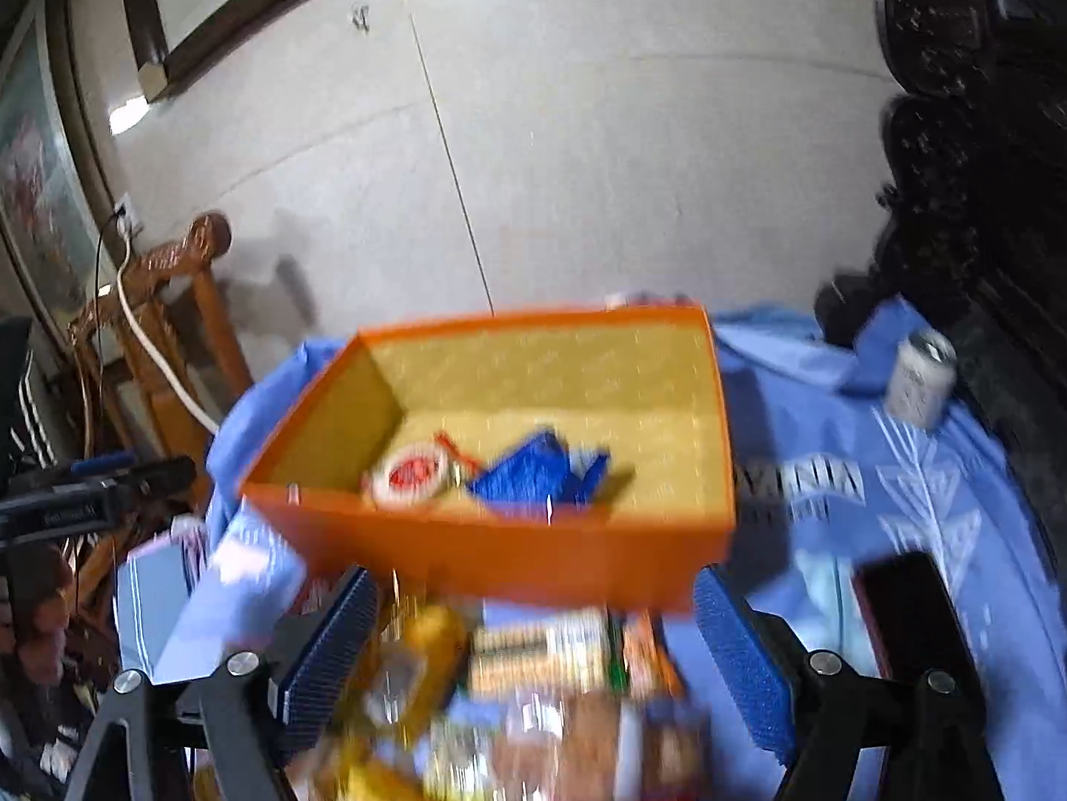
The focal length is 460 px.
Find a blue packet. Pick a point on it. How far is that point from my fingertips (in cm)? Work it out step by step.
Where the fingertips would meet: pixel (541, 572), depth ≈ 12.9 cm
Blue packet: pixel (534, 473), depth ≈ 35.3 cm
Ahead = object depth − fingertip depth = 35.3 − 12.9 = 22.4 cm
Right of the fingertips ≈ -0.3 cm
Down from the fingertips ≈ -1.6 cm
Total distance = √(ahead² + right² + down²) = √(22.4² + (-0.3)² + (-1.6)²) = 22.5 cm
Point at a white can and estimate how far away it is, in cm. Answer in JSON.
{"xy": [919, 380], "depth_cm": 29.7}
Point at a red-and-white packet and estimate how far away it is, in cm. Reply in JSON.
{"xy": [416, 476], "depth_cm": 40.3}
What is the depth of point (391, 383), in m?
0.470
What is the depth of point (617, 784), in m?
0.175
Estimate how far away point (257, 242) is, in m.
0.532
